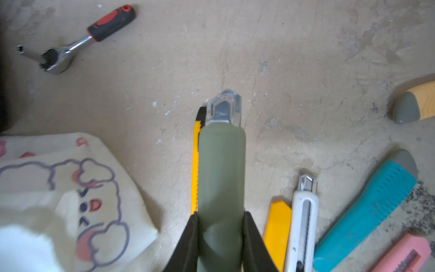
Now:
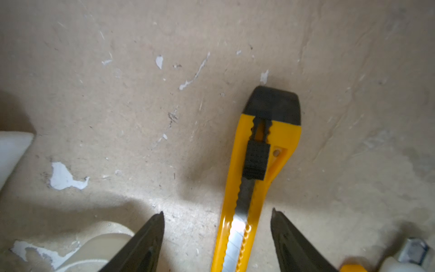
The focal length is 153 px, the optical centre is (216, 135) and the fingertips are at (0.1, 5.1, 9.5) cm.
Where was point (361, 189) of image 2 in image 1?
[270, 153]
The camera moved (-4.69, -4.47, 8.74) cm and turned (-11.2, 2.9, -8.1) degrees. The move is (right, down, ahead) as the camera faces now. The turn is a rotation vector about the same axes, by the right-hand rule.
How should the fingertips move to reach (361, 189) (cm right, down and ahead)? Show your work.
Match in image 1: (270, 153)
Lens distortion: small
Without the rotation = (270, 153) rotated by (11.2, -2.9, 8.1) degrees = (260, 130)
Disparity in x = 260 - 361 = -101 px
Pixels from centre = 260 - 216 = 44 px
Depth = (focal length * move right - pixels from centre * move ahead) / disparity = (153 * (-4.69) - 44 * 8.74) / (-101) = (-717.57 - 384.56) / (-101) = -1102.13 / (-101) = 10.9 cm
Right of the camera ~ 10.4 cm
Down from the camera ~ 3.6 cm
Offset = (right, down, depth) - fingertips = (10.4, 3.6, 10.9) - (0.1, 5.1, 9.5) = (10.3, -1.5, 1.4) cm
Between the fingers? no
